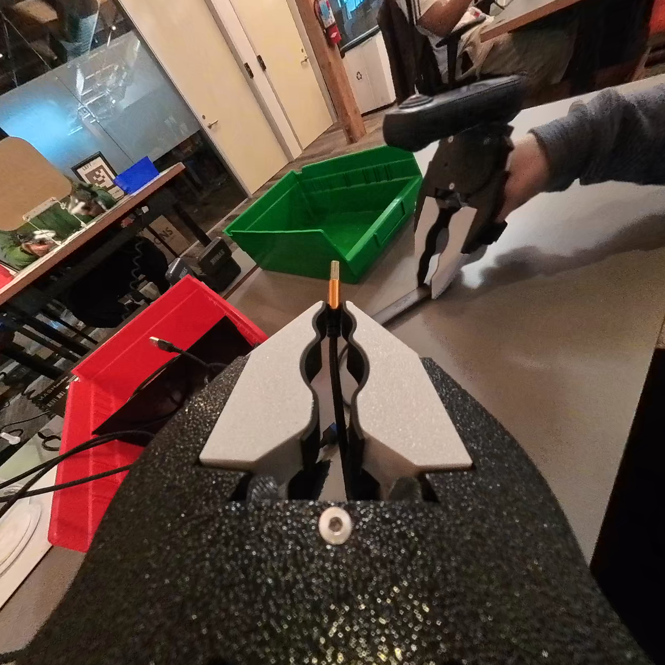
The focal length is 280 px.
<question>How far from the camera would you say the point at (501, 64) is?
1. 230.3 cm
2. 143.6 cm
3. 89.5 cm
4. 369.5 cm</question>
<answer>2</answer>
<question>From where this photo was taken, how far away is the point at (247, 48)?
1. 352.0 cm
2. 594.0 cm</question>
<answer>1</answer>
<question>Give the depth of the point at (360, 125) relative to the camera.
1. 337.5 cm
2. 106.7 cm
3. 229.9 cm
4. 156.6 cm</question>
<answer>1</answer>
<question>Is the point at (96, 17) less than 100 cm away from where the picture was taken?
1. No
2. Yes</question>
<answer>1</answer>
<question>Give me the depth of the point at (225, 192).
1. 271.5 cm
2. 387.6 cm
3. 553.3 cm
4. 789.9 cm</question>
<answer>2</answer>
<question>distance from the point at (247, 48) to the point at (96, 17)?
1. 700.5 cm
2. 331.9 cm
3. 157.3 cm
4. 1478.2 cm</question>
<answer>3</answer>
